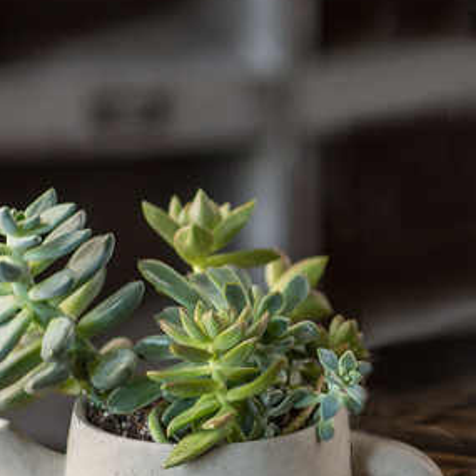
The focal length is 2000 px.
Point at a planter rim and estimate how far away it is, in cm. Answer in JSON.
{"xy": [166, 448], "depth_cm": 77.2}
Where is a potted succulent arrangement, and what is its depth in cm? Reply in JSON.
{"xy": [187, 450], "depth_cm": 75.9}
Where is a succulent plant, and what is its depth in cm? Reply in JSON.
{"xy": [196, 343], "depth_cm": 77.0}
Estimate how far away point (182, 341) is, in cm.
77.3
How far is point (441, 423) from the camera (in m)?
0.910
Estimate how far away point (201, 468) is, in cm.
76.9
